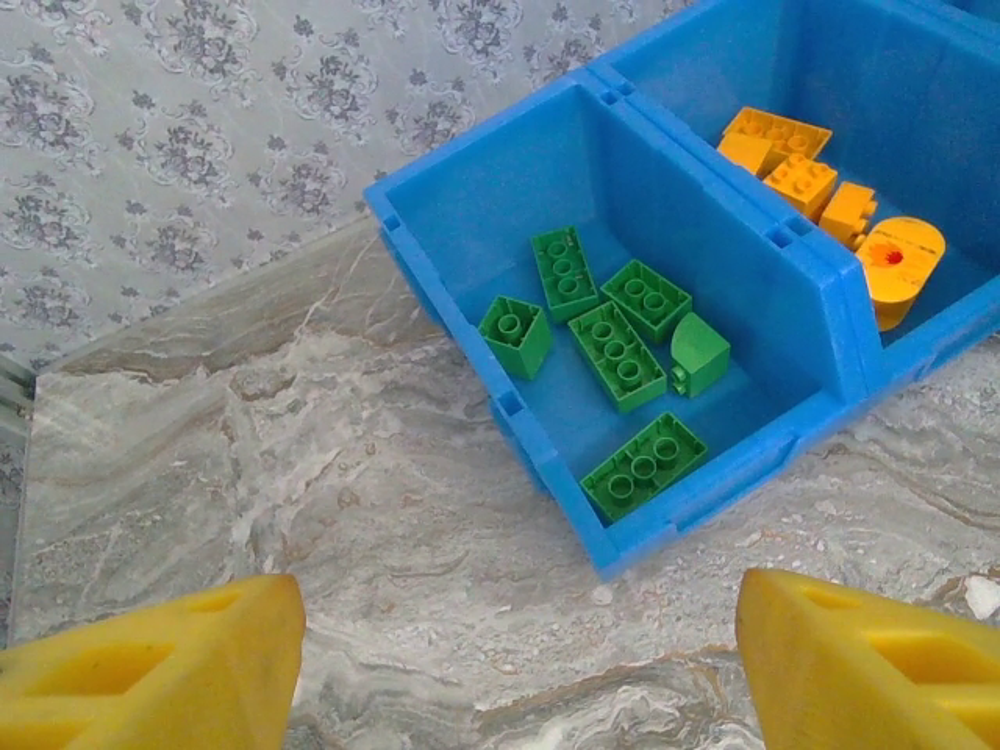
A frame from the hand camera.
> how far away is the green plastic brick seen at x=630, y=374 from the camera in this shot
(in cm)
Approximately 36.6 cm.
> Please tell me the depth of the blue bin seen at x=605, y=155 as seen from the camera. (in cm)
Approximately 37.7 cm.
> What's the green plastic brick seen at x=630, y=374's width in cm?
Approximately 3.2 cm.
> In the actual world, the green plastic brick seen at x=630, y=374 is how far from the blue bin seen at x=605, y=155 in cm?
Approximately 13.6 cm.
